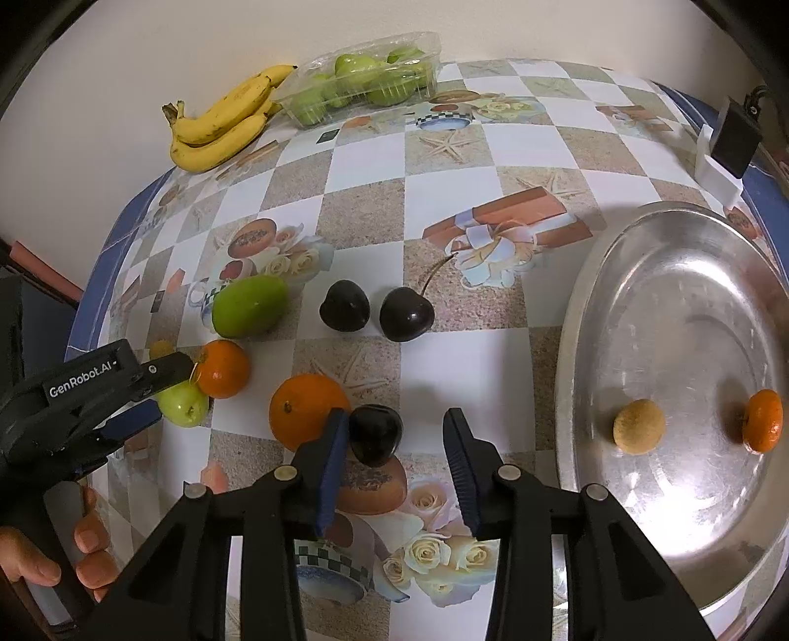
<question>I'd like the distance from the camera to the dark cherry at <407, 317>. (in metres) A rough figure will do. Number only.</question>
<answer>0.14</answer>
<question>Tell me if the dark cherry at <407, 317> would slide into a 0.045 metres opening without touching the sides.</question>
<answer>Yes</answer>
<question>Determine the distance from the dark cherry at <407, 317> to the dark fruit at <374, 426>. (in metres) A rough figure will do. Number only.</question>
<answer>0.05</answer>
<question>Estimate the camera's range to the dark fruit at <374, 426>. (in metres) A rough figure will do. Number only.</question>
<answer>0.12</answer>
